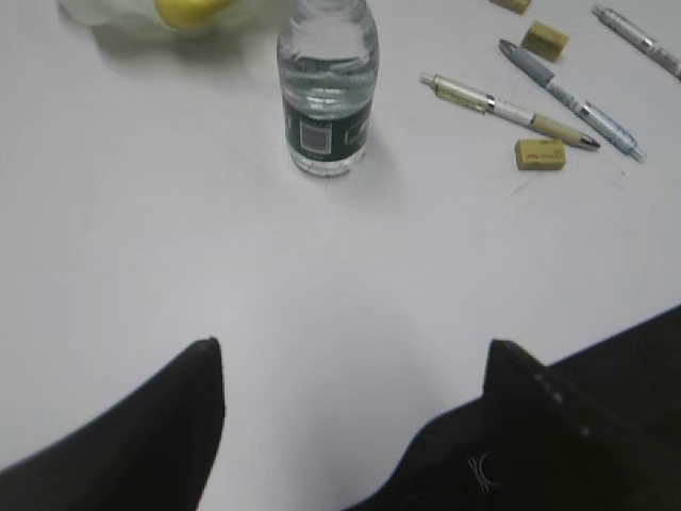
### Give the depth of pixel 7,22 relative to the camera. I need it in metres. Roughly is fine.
approx. 0.43 m

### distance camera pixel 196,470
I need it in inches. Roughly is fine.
approx. 4 in

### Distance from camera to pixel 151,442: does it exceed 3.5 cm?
yes

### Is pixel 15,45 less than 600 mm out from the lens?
yes

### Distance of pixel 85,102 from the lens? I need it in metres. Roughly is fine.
approx. 0.41 m

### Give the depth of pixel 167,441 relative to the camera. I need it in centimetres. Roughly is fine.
approx. 9 cm

